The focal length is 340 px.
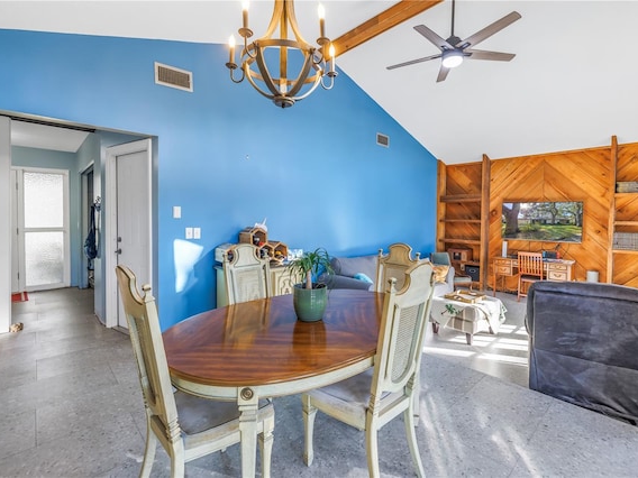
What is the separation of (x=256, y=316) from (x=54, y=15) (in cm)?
268

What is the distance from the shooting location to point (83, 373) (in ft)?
9.38

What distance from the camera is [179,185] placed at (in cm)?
345

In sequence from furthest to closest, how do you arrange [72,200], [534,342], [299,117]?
1. [72,200]
2. [299,117]
3. [534,342]

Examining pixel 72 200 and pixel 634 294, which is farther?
pixel 72 200

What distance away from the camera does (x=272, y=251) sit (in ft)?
12.5

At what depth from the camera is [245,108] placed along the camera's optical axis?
3.90 metres

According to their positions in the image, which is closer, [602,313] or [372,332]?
[372,332]

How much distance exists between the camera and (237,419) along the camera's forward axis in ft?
4.85

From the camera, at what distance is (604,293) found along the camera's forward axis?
2.20 m

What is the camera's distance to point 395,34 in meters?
4.05

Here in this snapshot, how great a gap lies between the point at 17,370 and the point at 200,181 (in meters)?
2.23

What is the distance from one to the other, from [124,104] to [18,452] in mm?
2660

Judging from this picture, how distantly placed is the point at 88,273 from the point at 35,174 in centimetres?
190

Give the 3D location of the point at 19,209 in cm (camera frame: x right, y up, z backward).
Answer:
(-497, 50, -577)

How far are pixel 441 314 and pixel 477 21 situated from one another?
3233 mm

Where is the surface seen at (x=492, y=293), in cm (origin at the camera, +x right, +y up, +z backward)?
(320, -100, -611)

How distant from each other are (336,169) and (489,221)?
3541 mm

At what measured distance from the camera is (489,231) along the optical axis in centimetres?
656

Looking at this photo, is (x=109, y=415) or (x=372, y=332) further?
(x=109, y=415)

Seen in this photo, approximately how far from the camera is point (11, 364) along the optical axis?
2994 mm

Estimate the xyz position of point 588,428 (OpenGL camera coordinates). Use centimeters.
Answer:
(172, -121, -211)

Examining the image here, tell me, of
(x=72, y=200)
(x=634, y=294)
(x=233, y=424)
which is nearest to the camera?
(x=233, y=424)
